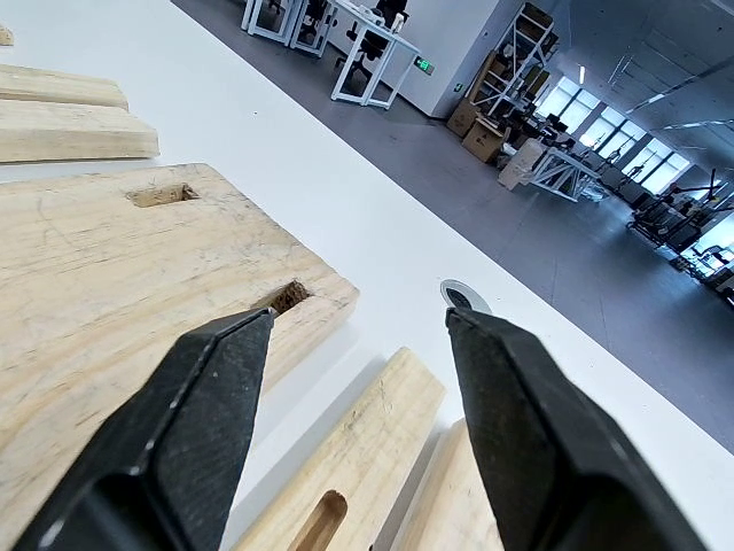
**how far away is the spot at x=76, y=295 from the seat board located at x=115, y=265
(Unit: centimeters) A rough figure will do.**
~2 cm

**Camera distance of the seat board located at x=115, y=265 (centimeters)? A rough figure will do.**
~14 cm

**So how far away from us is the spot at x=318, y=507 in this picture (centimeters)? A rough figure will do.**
~13 cm

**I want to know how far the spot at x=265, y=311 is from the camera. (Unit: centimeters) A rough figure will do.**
~10 cm

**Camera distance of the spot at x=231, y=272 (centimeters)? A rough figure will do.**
~17 cm

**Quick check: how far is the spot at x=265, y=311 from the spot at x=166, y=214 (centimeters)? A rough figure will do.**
~12 cm

